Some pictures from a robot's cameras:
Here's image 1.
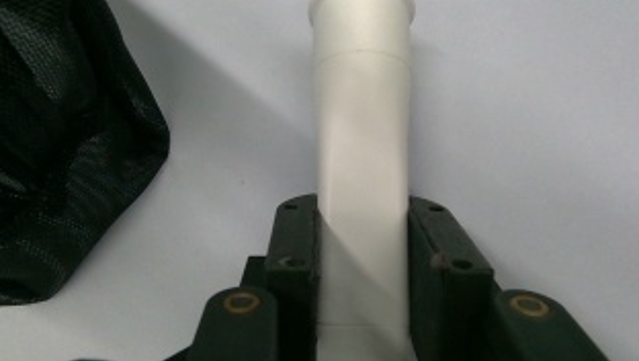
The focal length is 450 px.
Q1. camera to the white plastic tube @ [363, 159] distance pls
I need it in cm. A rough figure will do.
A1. 8 centimetres

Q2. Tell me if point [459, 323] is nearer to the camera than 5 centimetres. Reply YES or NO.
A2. NO

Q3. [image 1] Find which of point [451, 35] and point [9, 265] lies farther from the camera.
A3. point [451, 35]

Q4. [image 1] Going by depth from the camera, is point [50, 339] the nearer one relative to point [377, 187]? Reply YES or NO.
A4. NO

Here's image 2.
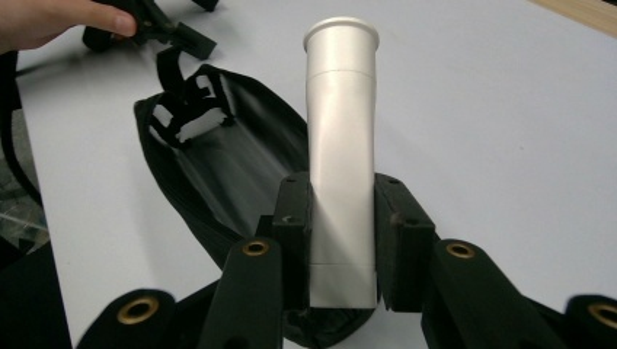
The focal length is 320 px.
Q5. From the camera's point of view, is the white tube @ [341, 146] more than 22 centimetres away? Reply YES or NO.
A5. NO

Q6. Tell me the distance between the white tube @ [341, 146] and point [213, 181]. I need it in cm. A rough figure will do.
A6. 17 centimetres

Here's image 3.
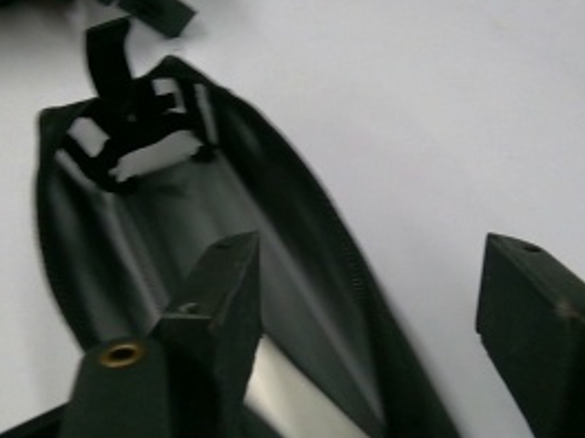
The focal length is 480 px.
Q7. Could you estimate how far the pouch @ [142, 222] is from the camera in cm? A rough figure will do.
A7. 24 centimetres

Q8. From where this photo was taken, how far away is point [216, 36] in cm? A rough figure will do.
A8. 31 centimetres

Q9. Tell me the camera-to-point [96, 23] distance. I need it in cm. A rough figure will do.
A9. 33 centimetres

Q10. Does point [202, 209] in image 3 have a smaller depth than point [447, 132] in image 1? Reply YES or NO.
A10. NO

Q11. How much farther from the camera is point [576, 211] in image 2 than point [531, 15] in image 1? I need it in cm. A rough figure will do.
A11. 8 centimetres

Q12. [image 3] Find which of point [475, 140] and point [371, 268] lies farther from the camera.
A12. point [475, 140]

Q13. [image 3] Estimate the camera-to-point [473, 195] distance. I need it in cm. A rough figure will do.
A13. 23 centimetres

